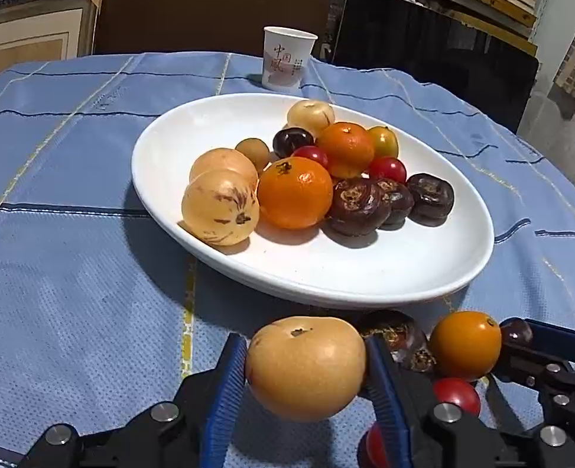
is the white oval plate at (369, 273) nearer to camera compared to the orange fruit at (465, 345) No
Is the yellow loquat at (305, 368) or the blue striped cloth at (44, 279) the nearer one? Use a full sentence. Measured from the camera, the closer of the yellow loquat at (305, 368) and the blue striped cloth at (44, 279) is the yellow loquat.
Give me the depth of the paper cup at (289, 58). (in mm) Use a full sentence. The range from the camera to the paper cup at (289, 58) is 437 mm.
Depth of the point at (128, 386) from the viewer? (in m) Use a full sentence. In this image, the depth of the point at (128, 386) is roughly 0.137 m.
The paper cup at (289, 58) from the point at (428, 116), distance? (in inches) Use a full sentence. The estimated distance from the point at (428, 116) to the paper cup at (289, 58) is 9.4 in.
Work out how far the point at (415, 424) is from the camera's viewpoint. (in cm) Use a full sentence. Looking through the camera, the point at (415, 424) is about 6.9 cm away.
